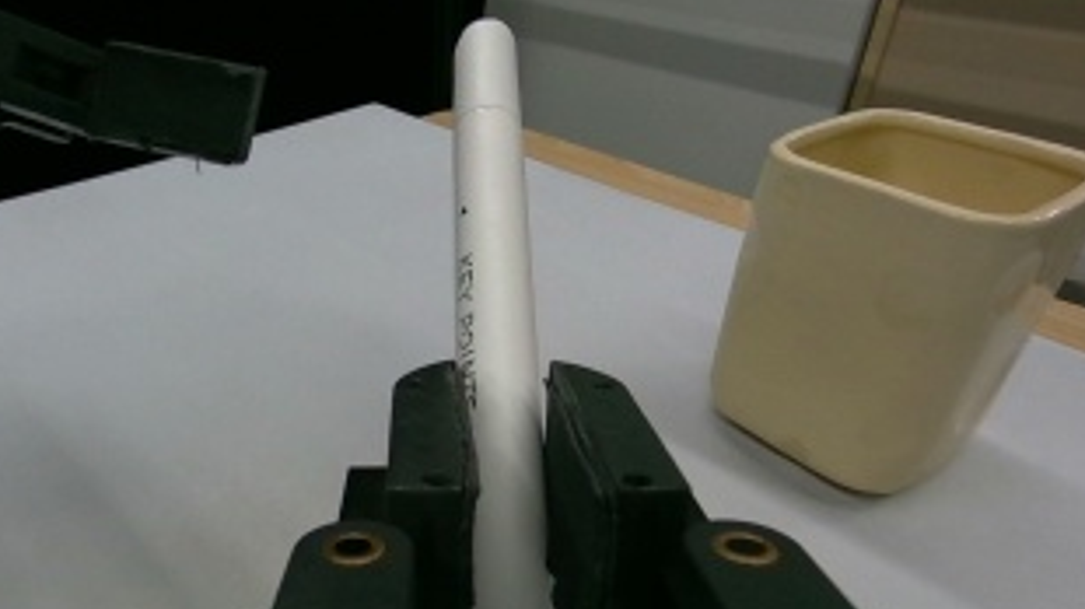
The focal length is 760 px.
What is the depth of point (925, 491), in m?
0.27
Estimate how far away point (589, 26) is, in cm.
155.1
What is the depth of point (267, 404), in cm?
31.2
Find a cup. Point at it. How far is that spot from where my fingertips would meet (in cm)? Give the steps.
Where the fingertips would meet: at (495, 436), depth ≈ 11.2 cm
Cup: at (925, 211), depth ≈ 20.8 cm
Ahead = object depth - fingertip depth = 20.8 - 11.2 = 9.6 cm
Right of the fingertips ≈ 12.7 cm
Down from the fingertips ≈ -5.5 cm
Straight-line distance = √(ahead² + right² + down²) = √(9.6² + 12.7² + (-5.5)²) = 16.8 cm
